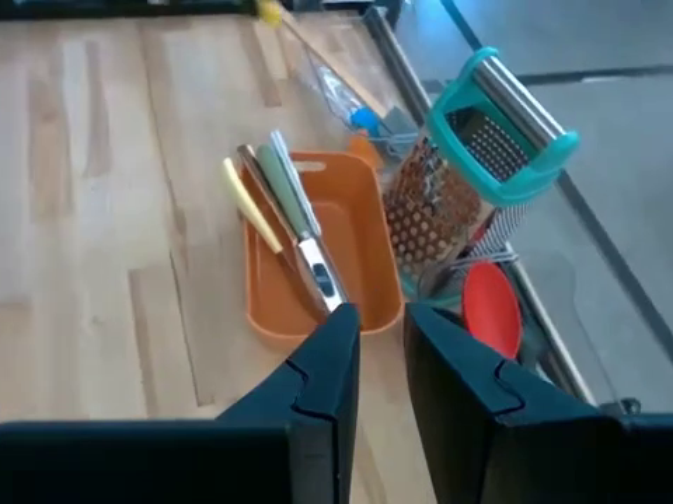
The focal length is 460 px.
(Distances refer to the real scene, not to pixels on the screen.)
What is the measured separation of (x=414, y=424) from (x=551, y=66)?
233.3 cm

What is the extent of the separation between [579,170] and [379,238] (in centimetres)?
178.2

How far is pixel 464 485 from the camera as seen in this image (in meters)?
0.072

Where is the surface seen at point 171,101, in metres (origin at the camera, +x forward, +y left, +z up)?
(0.599, 0.215, 0.197)

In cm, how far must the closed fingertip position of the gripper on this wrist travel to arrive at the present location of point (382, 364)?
38.1

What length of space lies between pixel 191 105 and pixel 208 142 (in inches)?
2.59

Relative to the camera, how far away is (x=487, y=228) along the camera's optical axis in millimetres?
411

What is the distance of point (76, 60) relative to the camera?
0.607 m

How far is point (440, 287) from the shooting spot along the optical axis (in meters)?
0.489

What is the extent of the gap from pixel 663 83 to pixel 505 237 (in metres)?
2.607

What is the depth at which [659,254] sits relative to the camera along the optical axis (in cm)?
176.3

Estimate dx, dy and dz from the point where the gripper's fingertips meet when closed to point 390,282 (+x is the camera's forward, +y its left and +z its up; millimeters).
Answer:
(338, -40, -12)

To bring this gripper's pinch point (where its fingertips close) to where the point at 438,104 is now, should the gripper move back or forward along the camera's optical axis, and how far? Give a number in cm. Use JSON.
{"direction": "forward", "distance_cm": 28.7}

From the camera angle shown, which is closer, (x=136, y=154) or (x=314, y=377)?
(x=314, y=377)

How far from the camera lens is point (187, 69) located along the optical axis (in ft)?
2.076

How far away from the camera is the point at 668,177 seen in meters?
1.996

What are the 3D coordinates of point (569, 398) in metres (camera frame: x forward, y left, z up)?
(0.064, -0.033, -0.021)

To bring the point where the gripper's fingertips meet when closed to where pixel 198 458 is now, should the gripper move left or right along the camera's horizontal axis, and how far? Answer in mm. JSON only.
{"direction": "left", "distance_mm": 24}

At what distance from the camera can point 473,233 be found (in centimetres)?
41.7

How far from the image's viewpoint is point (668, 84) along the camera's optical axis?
234.3cm

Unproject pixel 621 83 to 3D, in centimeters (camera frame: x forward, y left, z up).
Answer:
(228.3, -146.2, 86.5)

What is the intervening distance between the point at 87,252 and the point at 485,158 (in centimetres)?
40.7

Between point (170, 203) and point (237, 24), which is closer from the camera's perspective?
point (170, 203)

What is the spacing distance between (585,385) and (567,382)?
0.021 meters

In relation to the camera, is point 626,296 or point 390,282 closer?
point 390,282

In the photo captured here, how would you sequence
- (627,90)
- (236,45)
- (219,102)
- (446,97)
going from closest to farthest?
(446,97) → (219,102) → (236,45) → (627,90)

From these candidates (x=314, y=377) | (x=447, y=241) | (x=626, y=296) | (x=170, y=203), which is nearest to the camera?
(x=314, y=377)
